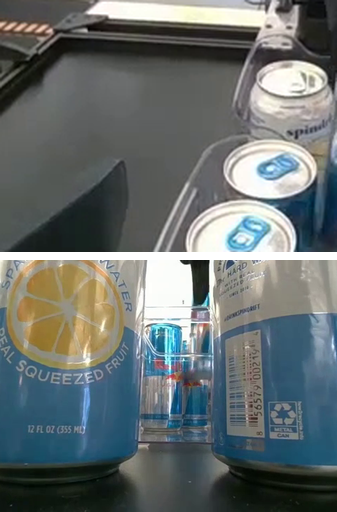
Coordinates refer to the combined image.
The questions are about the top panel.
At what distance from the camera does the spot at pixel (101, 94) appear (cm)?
67.5 centimetres or so.
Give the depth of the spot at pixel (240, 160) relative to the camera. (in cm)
About 29.7 centimetres.
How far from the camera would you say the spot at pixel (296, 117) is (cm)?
It's roughly 37.8 centimetres from the lens.
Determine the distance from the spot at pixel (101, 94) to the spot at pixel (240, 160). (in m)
It comes to 0.402 metres.
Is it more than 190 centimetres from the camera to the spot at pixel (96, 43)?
no
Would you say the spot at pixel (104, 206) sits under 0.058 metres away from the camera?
no
